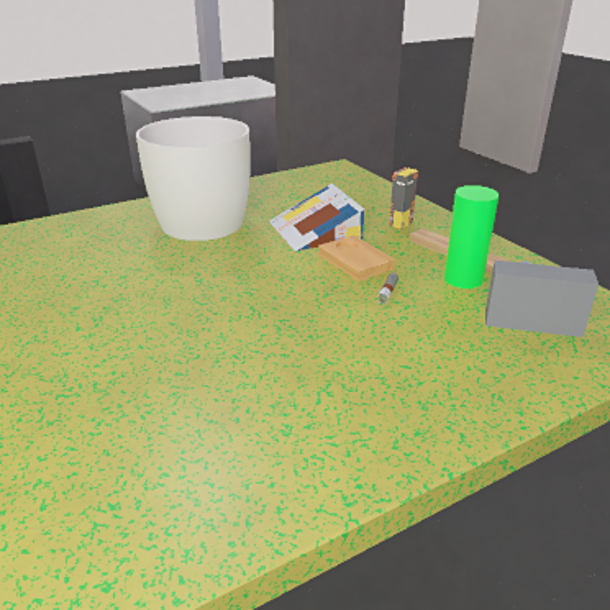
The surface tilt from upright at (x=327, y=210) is 66°.
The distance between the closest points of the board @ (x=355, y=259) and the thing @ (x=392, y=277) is 15 mm.
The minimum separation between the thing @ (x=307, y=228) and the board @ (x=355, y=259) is 9 mm.
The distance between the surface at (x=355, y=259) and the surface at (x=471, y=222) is 121 mm.
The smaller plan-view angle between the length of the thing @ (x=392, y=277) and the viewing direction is 21°.
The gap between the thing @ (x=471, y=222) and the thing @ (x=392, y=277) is 47 mm.
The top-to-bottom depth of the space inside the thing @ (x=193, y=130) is 104 mm.
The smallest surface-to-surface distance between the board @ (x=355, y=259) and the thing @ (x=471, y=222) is 50 mm.
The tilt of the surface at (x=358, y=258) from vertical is 86°.
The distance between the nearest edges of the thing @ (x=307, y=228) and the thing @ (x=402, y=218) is 44 mm.
